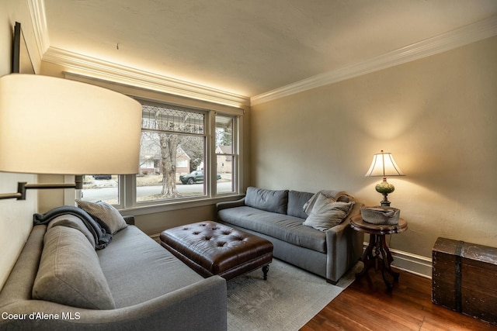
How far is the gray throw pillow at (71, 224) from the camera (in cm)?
179.2
